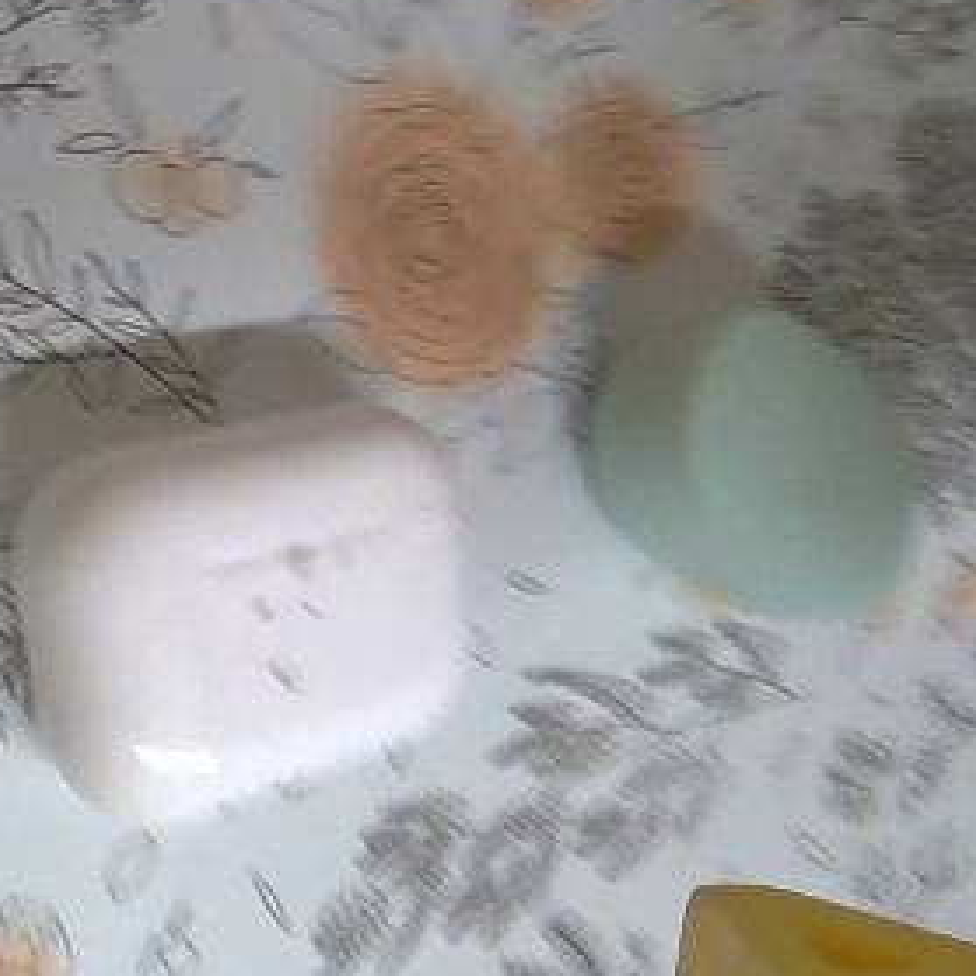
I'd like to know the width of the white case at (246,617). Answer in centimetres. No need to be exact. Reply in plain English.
The width across the white case at (246,617) works out to 5 centimetres.
